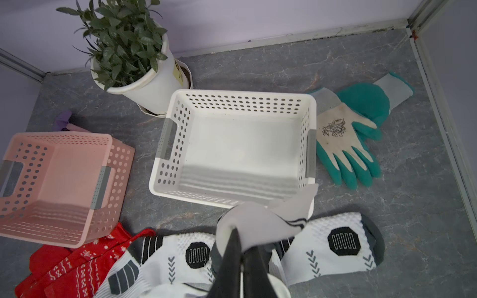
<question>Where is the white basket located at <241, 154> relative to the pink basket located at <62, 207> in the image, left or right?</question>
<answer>Right</answer>
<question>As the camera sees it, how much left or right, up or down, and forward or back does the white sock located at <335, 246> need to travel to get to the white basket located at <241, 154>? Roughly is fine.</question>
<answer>Left by 17 cm / up by 15 cm / forward by 7 cm</answer>
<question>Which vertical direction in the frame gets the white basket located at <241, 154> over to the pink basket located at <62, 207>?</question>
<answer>Down</answer>
